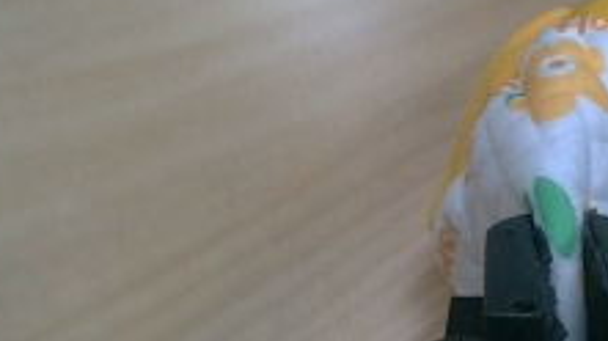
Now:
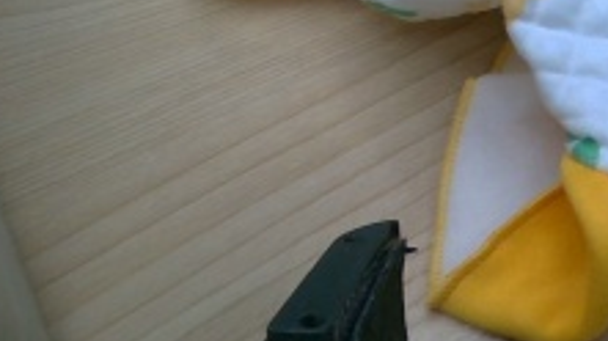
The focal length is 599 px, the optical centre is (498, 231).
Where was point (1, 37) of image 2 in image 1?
out of view
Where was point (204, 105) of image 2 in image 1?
[7, 289]
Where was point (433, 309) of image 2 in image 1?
out of view
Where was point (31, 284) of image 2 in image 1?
out of view
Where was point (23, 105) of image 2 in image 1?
out of view
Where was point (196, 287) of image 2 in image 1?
out of view
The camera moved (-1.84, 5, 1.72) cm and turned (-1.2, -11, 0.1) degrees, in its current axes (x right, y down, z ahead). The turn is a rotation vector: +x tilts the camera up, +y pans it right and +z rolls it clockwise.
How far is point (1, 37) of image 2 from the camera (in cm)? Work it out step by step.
In image 1: out of view, so can't triangulate
Estimated depth ≈ 18.8 cm
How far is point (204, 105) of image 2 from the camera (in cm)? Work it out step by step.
In image 1: (7, 289)
Lens distortion: small
With the camera's turn undone = (7, 289) rotated by (1.2, 11, -0.1) degrees = (176, 271)
Parallax in y = 271 - 105 = 166 px
Pixels from centre = 271 - 231 = 40 px
Depth = (focal length · move down - pixels from centre · move ahead) / parallax = (599 · 5 - 40 · 1.72) / 166 = (2995 - 68.8) / 166 = 2926.2 / 166 = 17.6 cm
